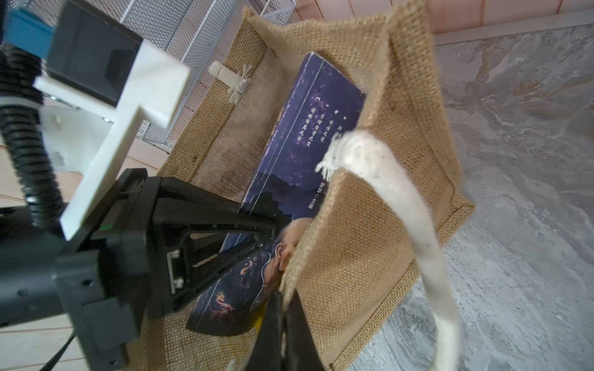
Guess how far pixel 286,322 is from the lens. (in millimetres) 74
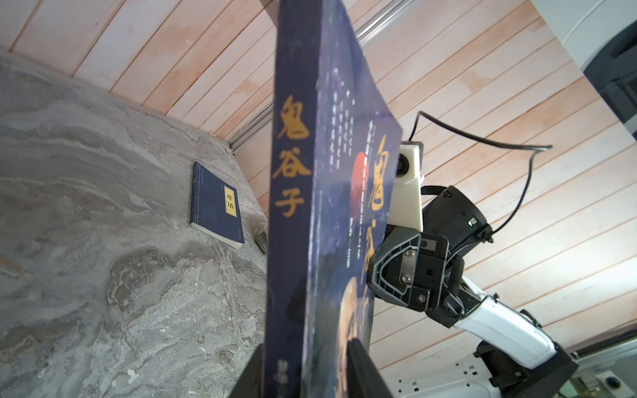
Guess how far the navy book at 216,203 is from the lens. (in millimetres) 554
